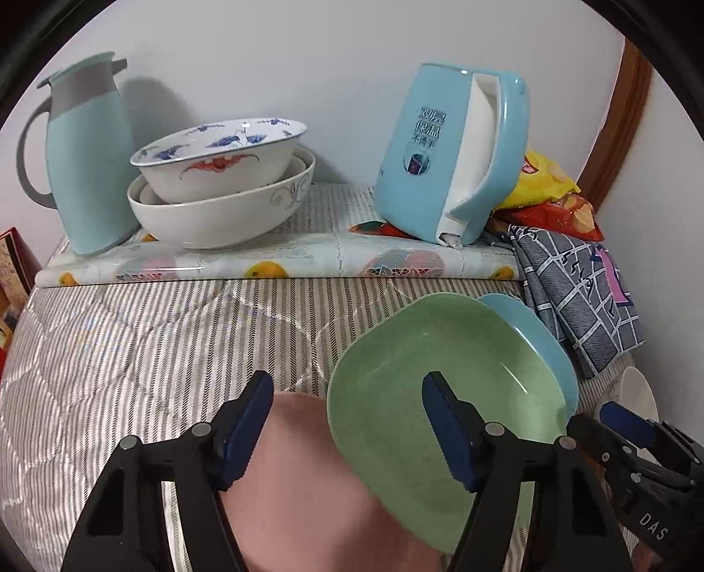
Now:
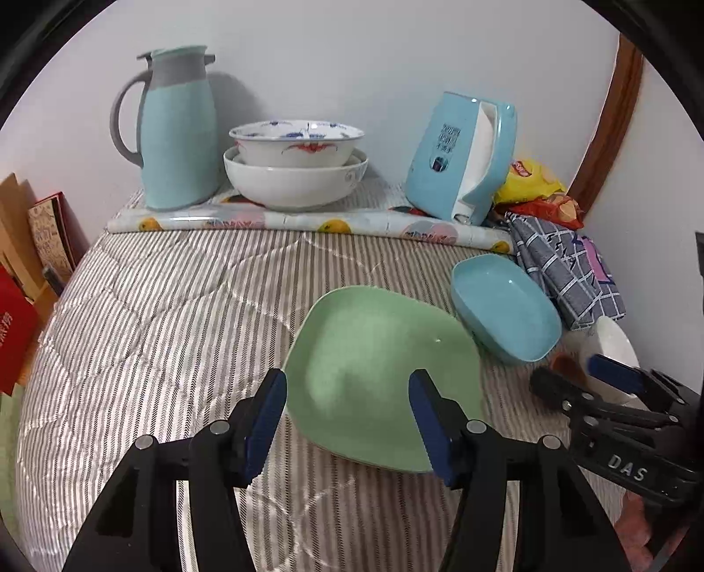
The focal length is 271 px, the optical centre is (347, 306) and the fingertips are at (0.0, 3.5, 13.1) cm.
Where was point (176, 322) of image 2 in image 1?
[87, 418]
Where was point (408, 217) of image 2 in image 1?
[373, 244]
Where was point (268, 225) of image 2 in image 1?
[182, 276]
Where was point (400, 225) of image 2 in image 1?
[360, 261]
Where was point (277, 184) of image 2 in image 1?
[185, 222]
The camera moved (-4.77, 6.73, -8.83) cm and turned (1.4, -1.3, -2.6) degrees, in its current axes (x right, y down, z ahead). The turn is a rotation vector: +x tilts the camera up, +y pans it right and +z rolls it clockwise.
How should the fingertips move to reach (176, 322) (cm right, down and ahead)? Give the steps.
In image 1: (87, 418)
Lens distortion: too large to triangulate
Estimated depth ≈ 21.4 cm
Right of the camera ≈ -15.9 cm
Down from the camera ≈ 1.5 cm
Offset = (right, down, depth) − fingertips = (-15.9, 1.5, 21.4) − (0.0, 3.5, 13.1) = (-15.9, -2.0, 8.3) cm
If I closed now, would that point be between the fingertips? no
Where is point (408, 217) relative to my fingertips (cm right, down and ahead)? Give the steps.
In image 1: (373, 244)
Lens distortion: too large to triangulate
Estimated depth ≈ 32.7 cm
Right of the camera ≈ 7.8 cm
Down from the camera ≈ -11.4 cm
Offset = (right, down, depth) − fingertips = (7.8, -11.4, 32.7) − (0.0, 3.5, 13.1) = (7.8, -14.9, 19.6) cm
If I closed now, would that point be between the fingertips? no
